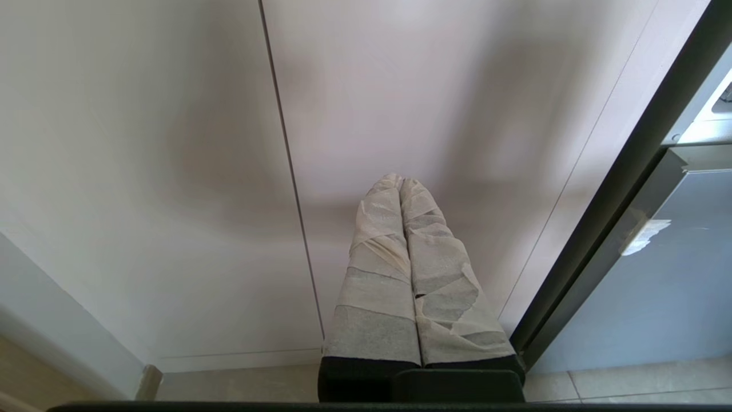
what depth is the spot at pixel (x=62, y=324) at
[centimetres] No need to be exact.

71

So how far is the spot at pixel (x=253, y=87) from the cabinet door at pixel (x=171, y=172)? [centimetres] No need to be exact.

19

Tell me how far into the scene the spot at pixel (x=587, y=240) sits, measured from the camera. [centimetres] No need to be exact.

74

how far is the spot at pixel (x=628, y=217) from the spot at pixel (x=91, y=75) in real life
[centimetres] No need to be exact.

81

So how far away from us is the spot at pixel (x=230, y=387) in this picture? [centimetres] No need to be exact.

108

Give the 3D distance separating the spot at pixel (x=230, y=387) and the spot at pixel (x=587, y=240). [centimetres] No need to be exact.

101

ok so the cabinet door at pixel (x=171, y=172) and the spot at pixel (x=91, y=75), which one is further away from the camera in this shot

cabinet door at pixel (x=171, y=172)

